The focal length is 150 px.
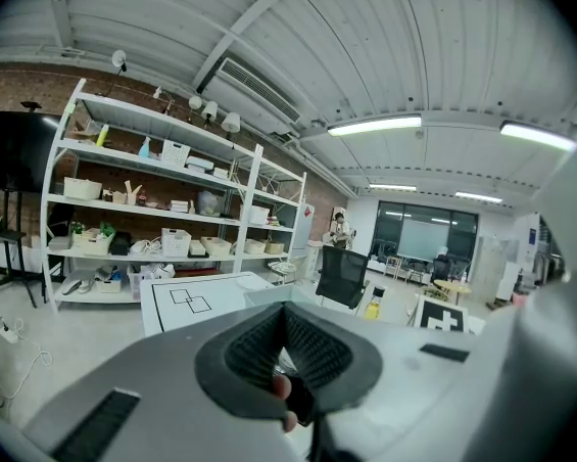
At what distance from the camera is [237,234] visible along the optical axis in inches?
96.58

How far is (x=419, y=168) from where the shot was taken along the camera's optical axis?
9.247ft

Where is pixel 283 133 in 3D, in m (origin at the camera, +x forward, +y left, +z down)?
(2.333, 0.070, -1.635)

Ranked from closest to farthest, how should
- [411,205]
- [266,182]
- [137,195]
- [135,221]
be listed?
1. [137,195]
2. [135,221]
3. [266,182]
4. [411,205]

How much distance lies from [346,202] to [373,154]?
285.7 centimetres

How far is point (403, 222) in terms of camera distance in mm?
4681

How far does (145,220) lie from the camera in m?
1.468

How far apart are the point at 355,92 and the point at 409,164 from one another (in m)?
2.240

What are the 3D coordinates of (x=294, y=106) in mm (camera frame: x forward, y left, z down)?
(2035, -119, -1942)

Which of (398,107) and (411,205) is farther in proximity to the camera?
(411,205)

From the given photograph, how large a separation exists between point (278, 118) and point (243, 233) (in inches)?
69.49

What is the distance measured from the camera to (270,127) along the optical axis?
220.7 cm

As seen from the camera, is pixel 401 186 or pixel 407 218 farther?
pixel 407 218

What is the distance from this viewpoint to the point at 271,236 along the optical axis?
2.945m

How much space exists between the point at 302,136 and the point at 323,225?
8.745 ft

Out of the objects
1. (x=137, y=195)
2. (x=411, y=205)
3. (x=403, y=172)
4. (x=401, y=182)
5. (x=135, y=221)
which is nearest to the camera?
(x=137, y=195)

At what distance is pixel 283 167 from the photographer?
3044 millimetres

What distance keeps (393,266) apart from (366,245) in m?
1.156

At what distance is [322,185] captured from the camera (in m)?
4.238

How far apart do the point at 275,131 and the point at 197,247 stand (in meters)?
2.160

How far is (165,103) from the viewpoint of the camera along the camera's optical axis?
51.43 inches

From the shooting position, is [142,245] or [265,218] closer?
[142,245]

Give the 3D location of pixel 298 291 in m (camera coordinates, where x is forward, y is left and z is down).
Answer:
(0.385, -0.027, 0.157)
